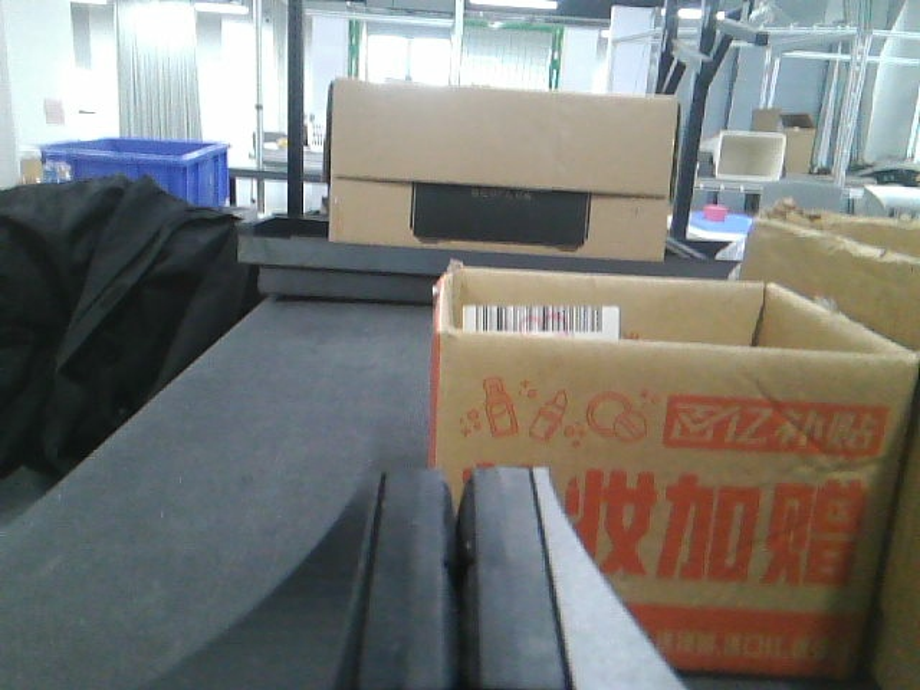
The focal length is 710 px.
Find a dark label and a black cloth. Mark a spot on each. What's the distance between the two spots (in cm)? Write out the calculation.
Dark label: pixel (500, 216), depth ≈ 95.6 cm
Black cloth: pixel (99, 315), depth ≈ 113.2 cm
Gap in the image plane ≈ 63.7 cm
Depth gap = 113.2 − 95.6 = 17.6 cm
Total distance = √(gap in the image plane² + depth gap²) = √(63.7² + 17.6²) = 66.1 cm
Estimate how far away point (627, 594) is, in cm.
32.5
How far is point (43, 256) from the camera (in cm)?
115.8
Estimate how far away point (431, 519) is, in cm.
9.1
